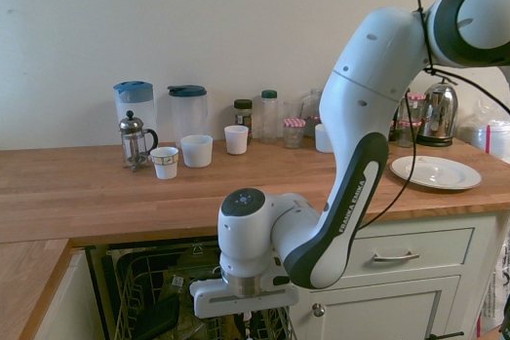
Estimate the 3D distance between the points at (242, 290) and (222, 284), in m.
0.046
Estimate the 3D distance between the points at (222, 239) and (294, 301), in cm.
21.5
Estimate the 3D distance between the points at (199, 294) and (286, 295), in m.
0.163
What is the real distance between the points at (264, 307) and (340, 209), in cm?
28.8
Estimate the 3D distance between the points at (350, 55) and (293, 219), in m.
0.262
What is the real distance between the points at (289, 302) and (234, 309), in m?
0.105
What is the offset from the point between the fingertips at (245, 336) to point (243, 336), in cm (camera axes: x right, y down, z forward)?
-0.4, -0.7, -1.9
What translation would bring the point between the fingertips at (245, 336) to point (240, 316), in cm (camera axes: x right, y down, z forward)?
-0.9, -6.1, -5.4
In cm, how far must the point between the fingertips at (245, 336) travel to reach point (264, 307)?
11.4
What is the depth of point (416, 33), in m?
0.509
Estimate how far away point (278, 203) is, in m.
0.636
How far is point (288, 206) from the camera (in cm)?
64.6
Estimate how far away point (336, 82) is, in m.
0.560
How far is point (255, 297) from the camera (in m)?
0.722
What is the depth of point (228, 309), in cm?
72.8
